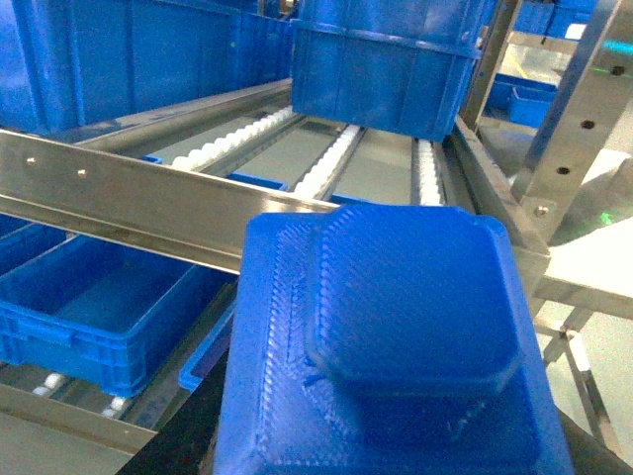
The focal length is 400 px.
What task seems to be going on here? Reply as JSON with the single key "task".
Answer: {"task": "handling items at a roller rack or conveyor"}
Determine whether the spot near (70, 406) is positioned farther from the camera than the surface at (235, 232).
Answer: yes
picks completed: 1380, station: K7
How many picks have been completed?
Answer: 1380 picks
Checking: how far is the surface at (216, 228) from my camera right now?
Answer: approximately 15.4 inches
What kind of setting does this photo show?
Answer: It shows an industrial work area with a metal frame fitted with rows of rollers.
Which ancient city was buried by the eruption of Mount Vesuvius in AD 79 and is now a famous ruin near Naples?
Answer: Pompeii
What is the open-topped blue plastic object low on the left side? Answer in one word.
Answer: Crate
